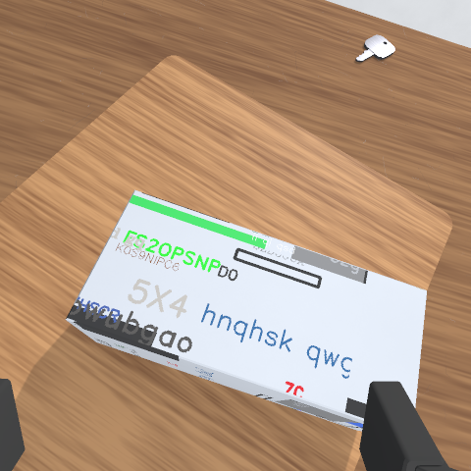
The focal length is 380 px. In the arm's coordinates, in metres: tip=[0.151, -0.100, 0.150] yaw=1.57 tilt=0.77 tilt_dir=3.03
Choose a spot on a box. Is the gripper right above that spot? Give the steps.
Box: pixel (250, 311)
Going straight down, the gripper lands at: (192, 413)
Error right in the image ≈ 0.025 m
Error up in the image ≈ 0.046 m
Image right, in the arm's axes = (cos(yaw), sin(yaw)) = (cos(1.57), sin(1.57)) = (0.001, 1.000)
Image up, in the arm's axes = (-sin(yaw), cos(yaw)) = (-1.000, 0.001)
Move = error right × image right + error up × image up = 0.025 × (0.001, 1.000) + 0.046 × (-1.000, 0.001) = (-0.046, 0.025) m
Target = tip + move = (0.151, -0.100) + (-0.046, 0.025) = (0.105, -0.075) m
Distance to move = √((-0.046)² + 0.025²) = 0.052 m
Lined up (within 0.02 m)? 0.052 ≥ 0.02, so no
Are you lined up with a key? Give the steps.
Key: pixel (376, 48)
Going straight down, the gripper lands at: (192, 413)
Error right in the image ≈ 0.160 m
Error up in the image ≈ 0.336 m
Image right, in the arm's axes = (cos(yaw), sin(yaw)) = (cos(1.57), sin(1.57)) = (0.001, 1.000)
Image up, in the arm's axes = (-sin(yaw), cos(yaw)) = (-1.000, 0.001)
Move = error right × image right + error up × image up = 0.160 × (0.001, 1.000) + 0.336 × (-1.000, 0.001) = (-0.336, 0.160) m
Target = tip + move = (0.151, -0.100) + (-0.336, 0.160) = (-0.185, 0.060) m
Distance to move = √((-0.336)² + 0.160²) = 0.372 m
Lined up (within 0.02 m)? 0.372 ≥ 0.02, so no
